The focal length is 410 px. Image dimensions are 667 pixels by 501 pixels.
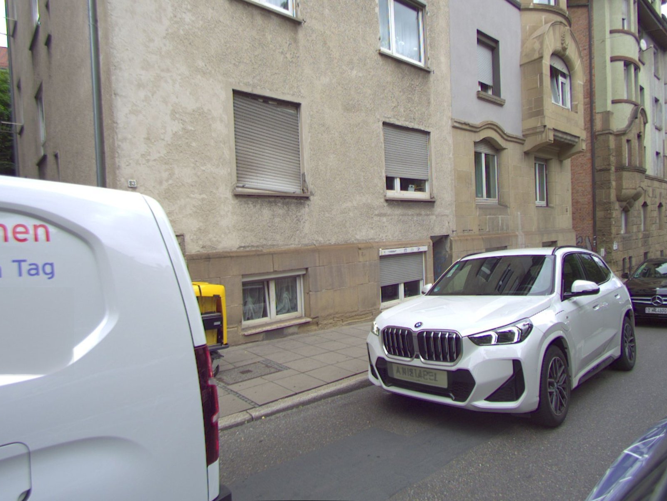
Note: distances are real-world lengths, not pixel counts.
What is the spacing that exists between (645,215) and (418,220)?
69.0 ft

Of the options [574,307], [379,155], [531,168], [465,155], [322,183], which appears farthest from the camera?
[531,168]

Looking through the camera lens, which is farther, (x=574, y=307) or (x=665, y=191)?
(x=665, y=191)

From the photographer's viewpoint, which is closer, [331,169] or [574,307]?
[574,307]

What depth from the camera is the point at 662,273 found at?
1082 centimetres

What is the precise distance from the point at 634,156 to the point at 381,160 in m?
18.4

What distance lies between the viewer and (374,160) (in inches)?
361

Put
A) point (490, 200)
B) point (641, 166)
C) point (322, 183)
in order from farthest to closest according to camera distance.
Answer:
point (641, 166), point (490, 200), point (322, 183)

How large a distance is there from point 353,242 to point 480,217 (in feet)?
17.5

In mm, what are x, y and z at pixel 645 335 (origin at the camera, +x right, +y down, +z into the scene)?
(5586, 1469, 7846)

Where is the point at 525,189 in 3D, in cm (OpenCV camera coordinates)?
(647, -198, 1437)

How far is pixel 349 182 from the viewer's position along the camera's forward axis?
8618 millimetres

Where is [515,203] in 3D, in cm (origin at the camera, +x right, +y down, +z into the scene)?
(590, -145, 1379)

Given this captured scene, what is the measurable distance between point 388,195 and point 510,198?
6.04 meters

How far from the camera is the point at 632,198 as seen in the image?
2219 cm

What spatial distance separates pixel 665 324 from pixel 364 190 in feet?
21.9

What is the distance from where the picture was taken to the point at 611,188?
20.8m

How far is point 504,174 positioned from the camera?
536 inches

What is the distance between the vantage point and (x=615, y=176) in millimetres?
20681

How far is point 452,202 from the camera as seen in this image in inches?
444

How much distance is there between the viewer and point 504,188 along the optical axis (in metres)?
13.7

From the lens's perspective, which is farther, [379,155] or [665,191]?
[665,191]

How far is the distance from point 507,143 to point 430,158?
4159 mm
